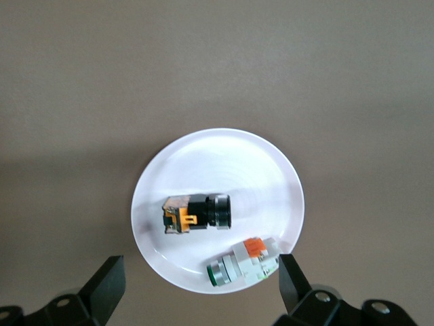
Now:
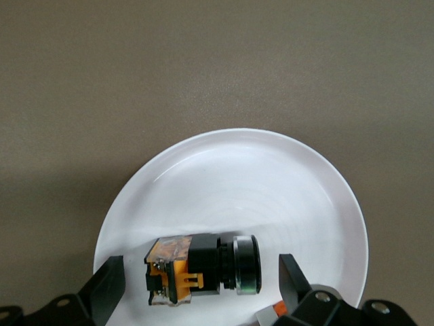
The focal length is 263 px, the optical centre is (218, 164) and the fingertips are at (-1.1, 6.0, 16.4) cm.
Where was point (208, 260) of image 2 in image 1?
[200, 208]
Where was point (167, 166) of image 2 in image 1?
[175, 151]
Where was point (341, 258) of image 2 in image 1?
[288, 212]
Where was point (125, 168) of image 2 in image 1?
[147, 152]
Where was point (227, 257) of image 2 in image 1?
[211, 207]
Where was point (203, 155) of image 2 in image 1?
[198, 144]
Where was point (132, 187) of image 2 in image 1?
[152, 165]
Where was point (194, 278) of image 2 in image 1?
[191, 218]
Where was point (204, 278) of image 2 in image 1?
[197, 218]
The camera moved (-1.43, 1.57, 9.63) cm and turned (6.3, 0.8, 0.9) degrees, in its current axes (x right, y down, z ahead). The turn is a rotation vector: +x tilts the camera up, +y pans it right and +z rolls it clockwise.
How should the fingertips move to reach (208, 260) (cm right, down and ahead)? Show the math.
Match in image 1: (200, 208)
Lens distortion: small
With the camera's turn undone = (200, 208) rotated by (-6.3, -0.8, -0.9) degrees = (197, 239)
Shift in y = 239 - 260 = -21 px
Pixels from centre = 239 - 164 = 75 px
Depth = (focal length · move down - pixels from centre · move ahead) / shift = (263 · 1.57 - 75 · 9.63) / (-21) = (412.91 - 722.25) / (-21) = -309.34 / (-21) = 14.7 cm
Right of the camera = (x - centre x) · depth / focal length = (208 - 218) · 14.7 / 263 = -0.6 cm
Down from the camera = (y - centre y) · depth / focal length = (260 - 164) · 14.7 / 263 = 5.4 cm
From the fingertips = (right, down, depth) - fingertips = (-0.6, 5.4, 14.7) - (-1.1, 6.0, 16.4) = (0.5, -0.6, -1.7) cm
Between the fingers? yes
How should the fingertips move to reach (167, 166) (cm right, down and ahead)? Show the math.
Match in image 1: (175, 151)
Lens distortion: small
With the camera's turn undone = (175, 151) rotated by (-6.3, -0.8, -0.9) degrees = (171, 181)
Shift in y = 181 - 166 = 15 px
Pixels from centre = 181 - 164 = 17 px
Depth = (focal length · move down - pixels from centre · move ahead) / shift = (263 · 1.57 - 17 · 9.63) / 15 = (412.91 - 163.71) / 15 = 249.2 / 15 = 16.6 cm
Right of the camera = (x - centre x) · depth / focal length = (167 - 218) · 16.6 / 263 = -3.2 cm
Down from the camera = (y - centre y) · depth / focal length = (166 - 164) · 16.6 / 263 = 0.1 cm
From the fingertips = (right, down, depth) - fingertips = (-3.2, 0.1, 16.6) - (-1.1, 6.0, 16.4) = (-2.1, -5.9, 0.2) cm
Between the fingers? no
